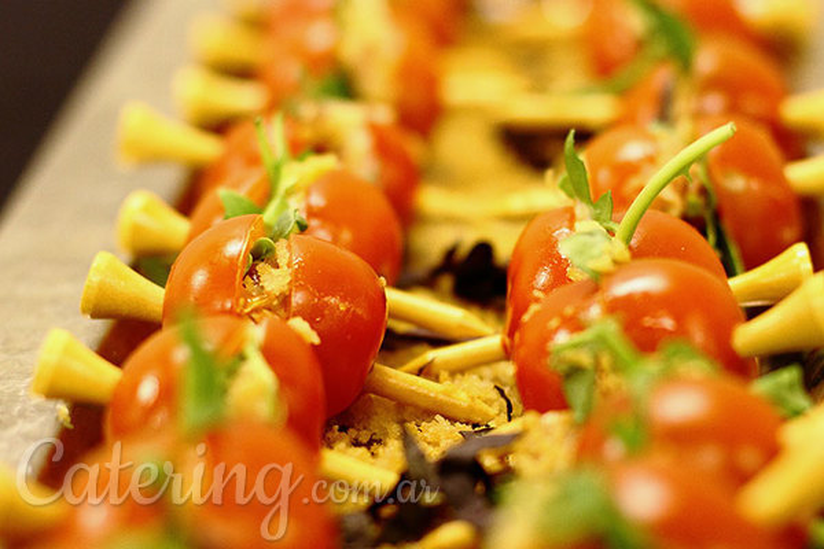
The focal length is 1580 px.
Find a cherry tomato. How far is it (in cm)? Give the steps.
Position in the image: (642, 320)
Opposite edges: (512, 347), (732, 298)
Span in the image = √((732 − 512)² + (347 − 298)²) = 225 px
Physical span ≈ 3.4 cm
Distance = focal length × physical span / span in the image = 1580 × 3.4 / 225 = 23.9 cm
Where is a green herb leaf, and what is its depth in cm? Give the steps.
Position in the image: (201, 383)
Opposite edges: (191, 314), (203, 430)
Span in the image = √((203 − 191)² + (430 − 314)²) = 117 px
Physical span ≈ 1.6 cm
Distance = focal length × physical span / span in the image = 1580 × 1.6 / 117 = 21.6 cm
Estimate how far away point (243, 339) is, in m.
0.232
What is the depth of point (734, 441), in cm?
21.0
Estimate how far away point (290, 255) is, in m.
0.259
